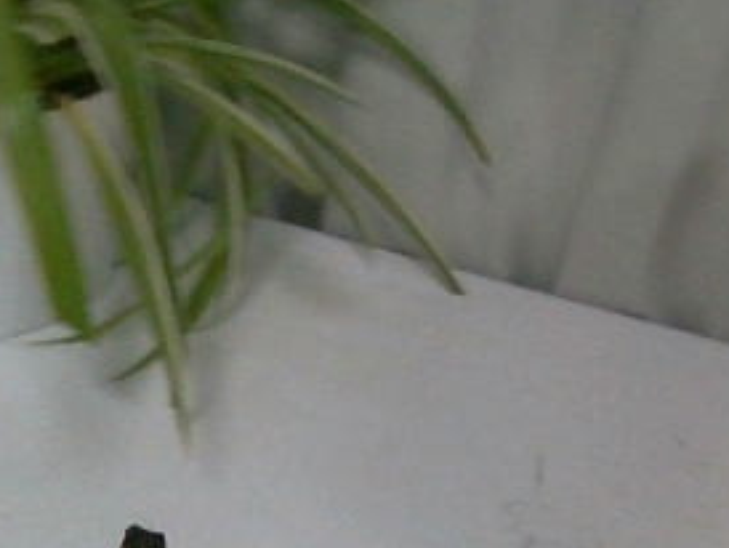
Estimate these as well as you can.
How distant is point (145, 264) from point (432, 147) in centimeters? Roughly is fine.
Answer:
21 cm
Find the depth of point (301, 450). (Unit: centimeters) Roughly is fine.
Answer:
50 cm
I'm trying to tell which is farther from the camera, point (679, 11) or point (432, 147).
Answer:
point (432, 147)
